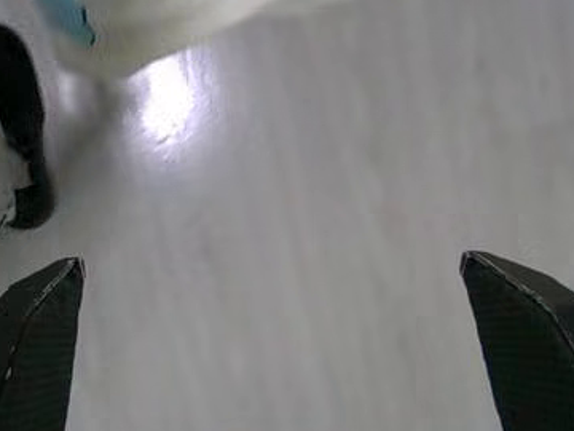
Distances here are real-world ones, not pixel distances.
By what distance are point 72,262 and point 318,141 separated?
1.853 ft

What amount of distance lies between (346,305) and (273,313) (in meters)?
0.08

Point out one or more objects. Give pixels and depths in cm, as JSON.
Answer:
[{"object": "pale floor", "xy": [342, 332], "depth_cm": 72.0}]

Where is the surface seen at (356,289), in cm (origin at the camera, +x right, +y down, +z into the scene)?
(7.3, 7.9, 71.0)

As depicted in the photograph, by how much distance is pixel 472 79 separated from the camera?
69.1 centimetres

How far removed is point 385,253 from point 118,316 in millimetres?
288

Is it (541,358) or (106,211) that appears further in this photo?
(106,211)

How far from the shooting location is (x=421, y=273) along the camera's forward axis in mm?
725

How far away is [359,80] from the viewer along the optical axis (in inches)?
25.78

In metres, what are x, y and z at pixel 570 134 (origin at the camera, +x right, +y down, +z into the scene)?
(0.307, -0.089, 0.738)

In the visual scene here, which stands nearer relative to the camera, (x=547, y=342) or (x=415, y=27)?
(x=547, y=342)

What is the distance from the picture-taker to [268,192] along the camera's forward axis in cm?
65.8

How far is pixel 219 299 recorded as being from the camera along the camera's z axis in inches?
26.43

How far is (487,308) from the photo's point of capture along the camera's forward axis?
108 millimetres

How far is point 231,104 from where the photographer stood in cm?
62.5

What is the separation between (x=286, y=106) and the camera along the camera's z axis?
2.099ft

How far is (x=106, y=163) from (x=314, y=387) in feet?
1.10
